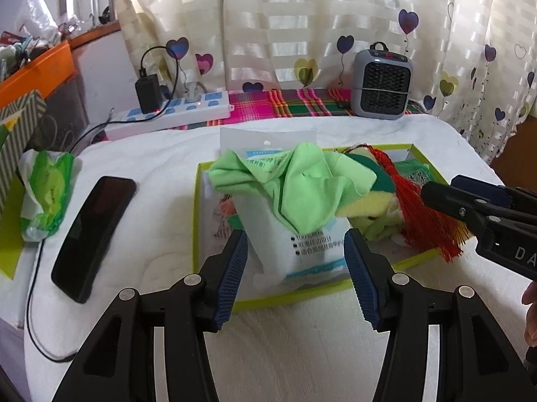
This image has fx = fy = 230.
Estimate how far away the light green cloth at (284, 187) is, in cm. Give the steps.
Real span ≈ 5.4 cm
Endpoints: (272, 211), (309, 143)
Span in pixels = √((309 - 272)² + (211 - 143)²) = 77 px
Depth = focal length × real span / span in pixels = 230 × 5.4 / 77 = 16.1 cm
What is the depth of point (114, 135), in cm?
33.4
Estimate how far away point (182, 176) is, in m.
0.266
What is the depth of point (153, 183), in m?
0.252
